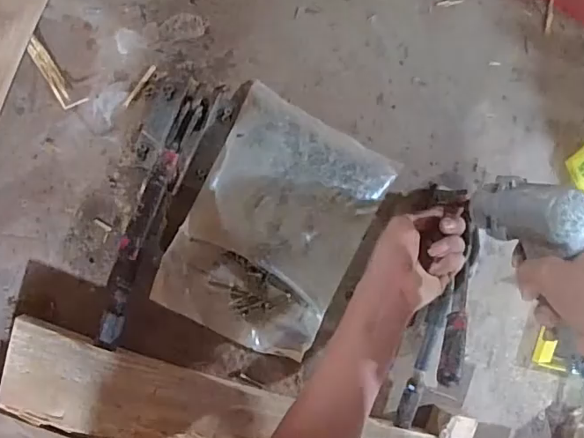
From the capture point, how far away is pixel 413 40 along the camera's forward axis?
564 mm

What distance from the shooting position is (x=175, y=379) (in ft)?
1.523

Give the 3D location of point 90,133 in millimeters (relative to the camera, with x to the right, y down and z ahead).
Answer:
(-193, -82, 488)

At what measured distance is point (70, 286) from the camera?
0.477 m

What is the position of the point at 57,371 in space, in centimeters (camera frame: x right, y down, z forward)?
(-21.2, 12.9, 43.6)

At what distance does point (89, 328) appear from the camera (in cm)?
47.6

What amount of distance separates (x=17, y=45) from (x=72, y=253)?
7.87 inches

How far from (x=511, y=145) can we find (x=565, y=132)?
8.7 cm

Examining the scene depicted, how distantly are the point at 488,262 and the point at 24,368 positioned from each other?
487mm

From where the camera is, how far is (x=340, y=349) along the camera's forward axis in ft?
1.399

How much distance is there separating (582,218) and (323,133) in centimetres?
26.0

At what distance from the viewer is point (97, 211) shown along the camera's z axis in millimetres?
486

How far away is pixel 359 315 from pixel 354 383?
0.214 feet

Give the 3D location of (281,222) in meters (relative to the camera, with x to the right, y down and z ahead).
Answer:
(-0.010, 0.003, 0.492)

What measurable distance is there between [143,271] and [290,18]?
288mm

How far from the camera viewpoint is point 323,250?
512 millimetres

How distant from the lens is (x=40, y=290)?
1.553 ft

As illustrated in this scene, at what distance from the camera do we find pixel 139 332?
1.593ft
